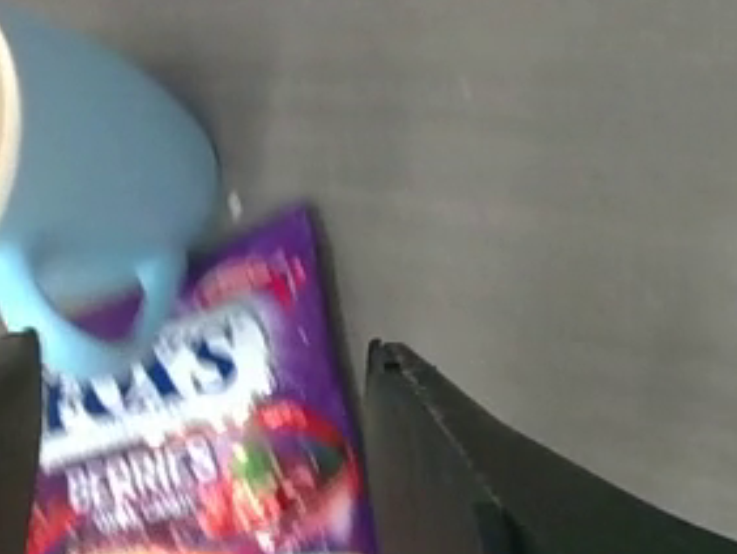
**Question:** Kindly provide the distance between the point at 147,291 and the point at 597,307. Use millimetres.
**Answer:** ~125 millimetres.

**Question:** Camera distance of the point at 158,223? Use millimetres.
**Answer:** ~292 millimetres.

**Question:** Where along the depth axis is the point at 597,307, counting from the camera? Use millimetres.
**Answer:** ~272 millimetres.

